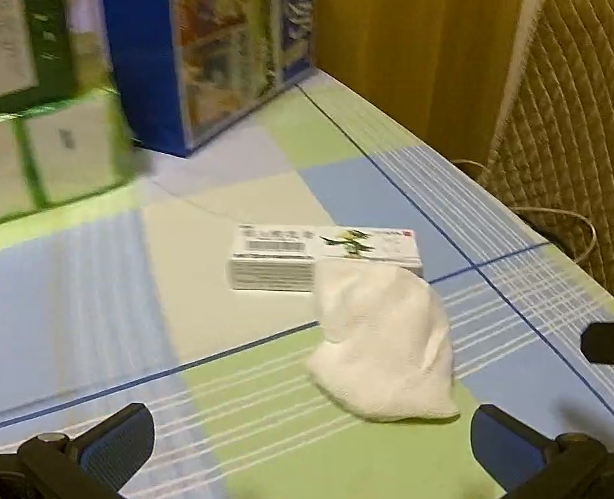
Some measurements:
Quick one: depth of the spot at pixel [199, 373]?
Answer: roughly 27.8cm
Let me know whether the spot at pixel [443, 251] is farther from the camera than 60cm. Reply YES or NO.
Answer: NO
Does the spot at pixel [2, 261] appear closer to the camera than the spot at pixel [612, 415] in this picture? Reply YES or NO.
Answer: NO
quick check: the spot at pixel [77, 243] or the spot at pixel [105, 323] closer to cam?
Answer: the spot at pixel [105, 323]
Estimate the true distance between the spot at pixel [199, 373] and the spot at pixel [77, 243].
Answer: roughly 17.2cm
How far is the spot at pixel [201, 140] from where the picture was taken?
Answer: roughly 48.3cm
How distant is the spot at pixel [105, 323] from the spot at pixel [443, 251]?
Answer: roughly 25.4cm
